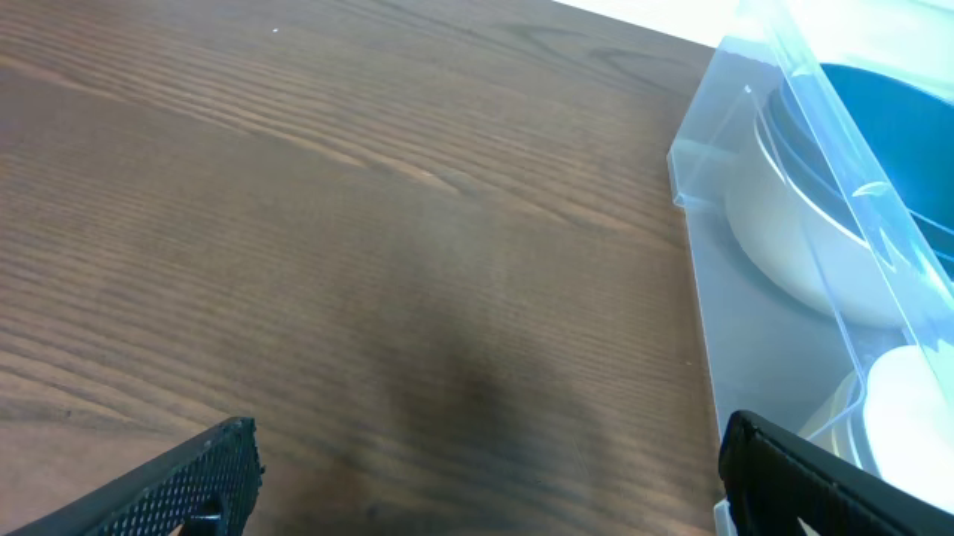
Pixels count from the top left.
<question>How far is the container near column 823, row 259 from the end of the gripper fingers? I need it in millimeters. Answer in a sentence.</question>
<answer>The gap between the jaw tips and the container near column 823, row 259 is about 245 millimeters.</answer>
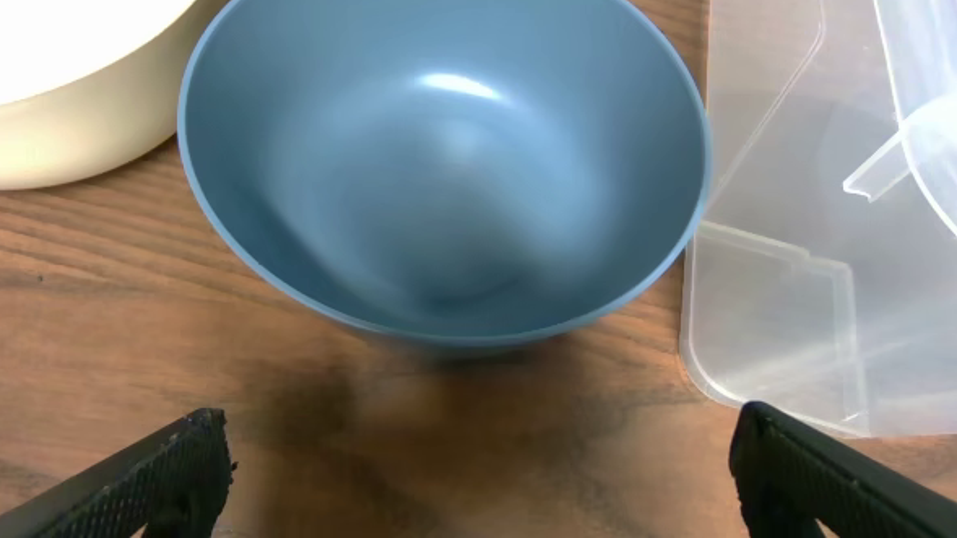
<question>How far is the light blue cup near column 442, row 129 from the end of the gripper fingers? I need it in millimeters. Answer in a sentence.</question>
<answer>The gap between the jaw tips and the light blue cup near column 442, row 129 is about 169 millimeters.</answer>
